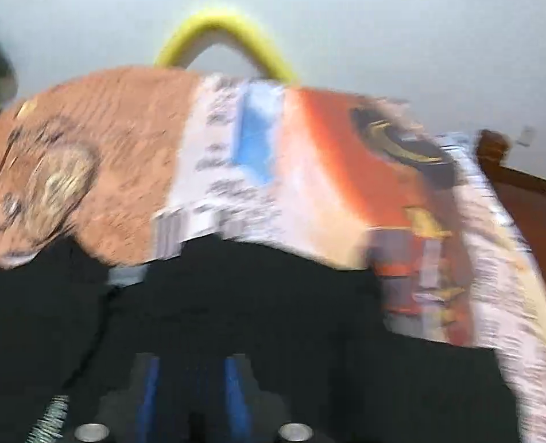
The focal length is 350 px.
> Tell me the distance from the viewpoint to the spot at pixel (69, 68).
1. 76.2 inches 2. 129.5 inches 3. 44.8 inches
3
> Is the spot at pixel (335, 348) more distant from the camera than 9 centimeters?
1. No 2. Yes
2
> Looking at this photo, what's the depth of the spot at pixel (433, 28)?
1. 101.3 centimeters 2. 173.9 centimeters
1
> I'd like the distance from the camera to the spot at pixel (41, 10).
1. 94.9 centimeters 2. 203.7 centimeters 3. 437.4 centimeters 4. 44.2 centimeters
1
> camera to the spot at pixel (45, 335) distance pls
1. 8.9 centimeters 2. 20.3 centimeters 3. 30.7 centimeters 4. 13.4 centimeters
2
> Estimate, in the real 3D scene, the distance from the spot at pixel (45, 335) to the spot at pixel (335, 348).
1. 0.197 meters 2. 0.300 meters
1
